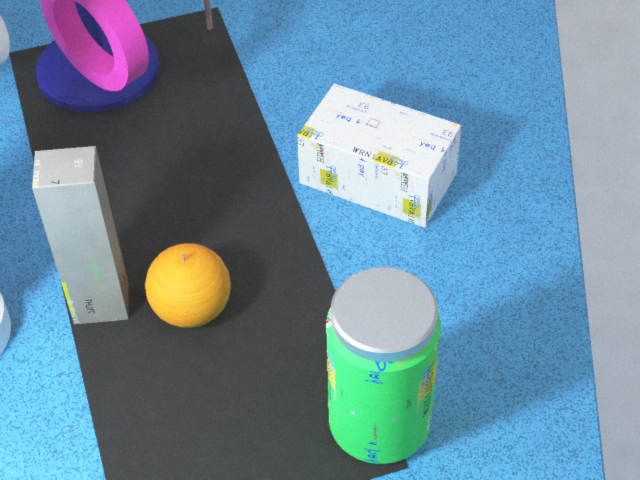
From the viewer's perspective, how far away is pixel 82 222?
907mm

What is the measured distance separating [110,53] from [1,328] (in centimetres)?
35.6

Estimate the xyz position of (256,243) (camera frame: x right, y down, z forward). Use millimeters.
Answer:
(-57, 3, 1059)

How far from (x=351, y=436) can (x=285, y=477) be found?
0.064 meters

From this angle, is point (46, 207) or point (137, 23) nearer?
point (46, 207)

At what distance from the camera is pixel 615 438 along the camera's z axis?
69.99 inches

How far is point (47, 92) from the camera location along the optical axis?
1175 mm

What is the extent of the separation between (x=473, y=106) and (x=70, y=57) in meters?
0.395

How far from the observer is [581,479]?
0.904 metres

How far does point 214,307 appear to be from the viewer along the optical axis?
0.970 m

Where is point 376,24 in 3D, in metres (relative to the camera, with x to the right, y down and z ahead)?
(0.060, -0.229, 1.251)

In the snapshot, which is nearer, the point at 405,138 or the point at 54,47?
the point at 405,138

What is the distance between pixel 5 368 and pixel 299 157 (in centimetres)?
32.0

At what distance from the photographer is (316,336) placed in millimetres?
993

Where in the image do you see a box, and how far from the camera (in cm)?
(378, 154), 103.9 cm

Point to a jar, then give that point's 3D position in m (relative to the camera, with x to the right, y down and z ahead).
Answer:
[382,364], at (0.043, 0.086, 0.809)

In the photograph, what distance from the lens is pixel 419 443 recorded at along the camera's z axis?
909 millimetres

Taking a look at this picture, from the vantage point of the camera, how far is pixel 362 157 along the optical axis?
3.405 ft

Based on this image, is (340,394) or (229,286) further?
(229,286)
